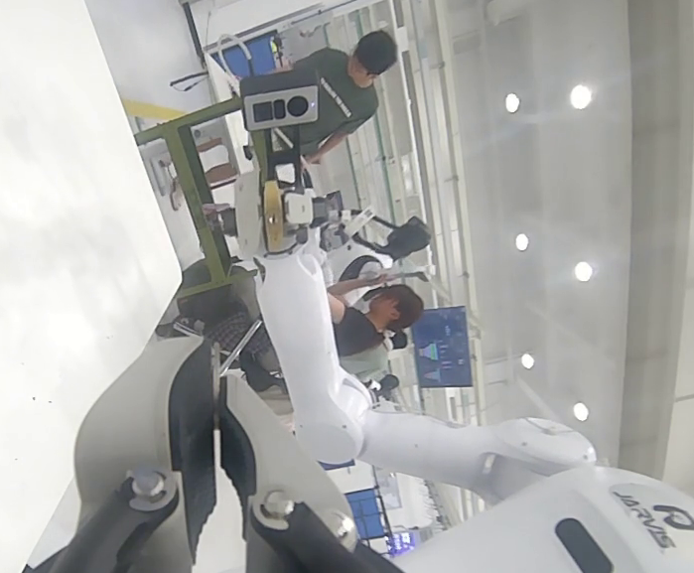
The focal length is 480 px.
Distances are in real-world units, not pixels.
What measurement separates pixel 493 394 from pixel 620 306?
1.75m

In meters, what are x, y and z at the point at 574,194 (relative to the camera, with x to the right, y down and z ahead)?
(1.913, -0.758, 4.779)

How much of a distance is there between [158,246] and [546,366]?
543.9cm

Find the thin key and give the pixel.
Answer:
(216, 388)

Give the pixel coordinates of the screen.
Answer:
(441, 346)

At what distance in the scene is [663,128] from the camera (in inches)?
156.29

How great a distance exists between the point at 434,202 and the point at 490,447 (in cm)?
515.8

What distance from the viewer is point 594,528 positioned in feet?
1.41

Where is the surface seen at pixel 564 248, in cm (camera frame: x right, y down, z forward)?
(195.2, -31.2, 499.6)

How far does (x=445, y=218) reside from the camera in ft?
18.49

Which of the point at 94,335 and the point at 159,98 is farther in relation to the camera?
the point at 159,98

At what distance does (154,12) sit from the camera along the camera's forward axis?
14.215ft

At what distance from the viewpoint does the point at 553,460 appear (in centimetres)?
62.7

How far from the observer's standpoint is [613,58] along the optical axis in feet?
13.76

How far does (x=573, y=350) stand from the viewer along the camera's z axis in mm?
5221

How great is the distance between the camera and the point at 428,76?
5374 millimetres

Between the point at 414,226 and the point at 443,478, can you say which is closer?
the point at 443,478

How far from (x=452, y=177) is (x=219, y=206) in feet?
12.77

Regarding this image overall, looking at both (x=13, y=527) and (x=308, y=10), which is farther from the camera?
(x=308, y=10)
